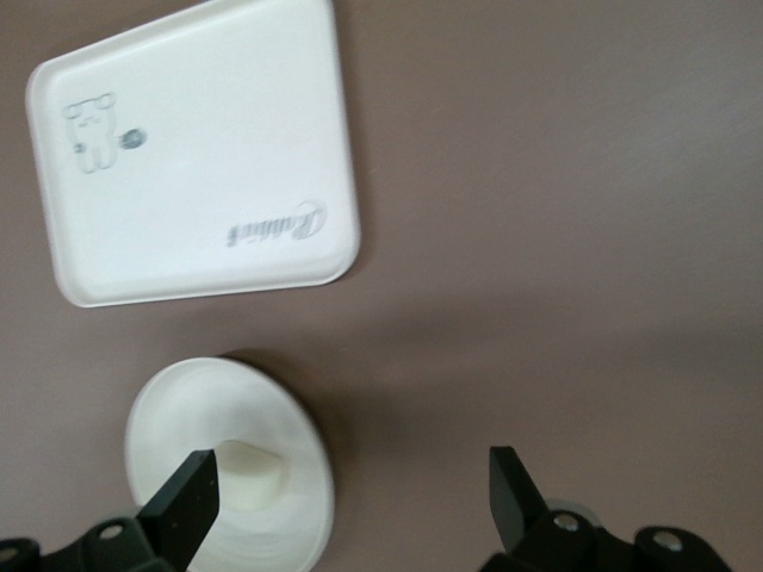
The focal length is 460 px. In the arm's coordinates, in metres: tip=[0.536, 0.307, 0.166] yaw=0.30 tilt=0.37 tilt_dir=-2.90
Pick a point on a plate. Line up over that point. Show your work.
Plate: at (168, 429)
Spot straight below the gripper: (452, 351)
Gap right in the image: about -0.247 m
Gap up in the image: about -0.086 m
Image right, in the arm's axes = (cos(yaw), sin(yaw)) = (cos(0.30), sin(0.30)) = (0.955, 0.296)
Image up, in the arm's axes = (-sin(yaw), cos(yaw)) = (-0.296, 0.955)
Move = gap right * image right + gap up * image up = -0.247 * (0.955, 0.296) + (-0.086) * (-0.296, 0.955) = (-0.210, -0.155) m
Goal = tip + move = (0.536, 0.307) + (-0.210, -0.155) = (0.326, 0.152) m
Length of the move = sqrt((-0.210)^2 + (-0.155)^2) = 0.261 m
Lined up before the move (within 0.02 m)? 0.261 >= 0.02, so no
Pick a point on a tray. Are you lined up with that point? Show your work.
Tray: at (203, 154)
Spot straight below the gripper: (452, 351)
Gap right in the image: about -0.199 m
Gap up in the image: about 0.147 m
Image right, in the arm's axes = (cos(yaw), sin(yaw)) = (cos(0.30), sin(0.30)) = (0.955, 0.296)
Image up, in the arm's axes = (-sin(yaw), cos(yaw)) = (-0.296, 0.955)
Move = gap right * image right + gap up * image up = -0.199 * (0.955, 0.296) + 0.147 * (-0.296, 0.955) = (-0.234, 0.081) m
Goal = tip + move = (0.536, 0.307) + (-0.234, 0.081) = (0.302, 0.388) m
Length of the move = sqrt((-0.234)^2 + 0.081^2) = 0.248 m
Lined up (within 0.02 m)? 0.248 >= 0.02, so no
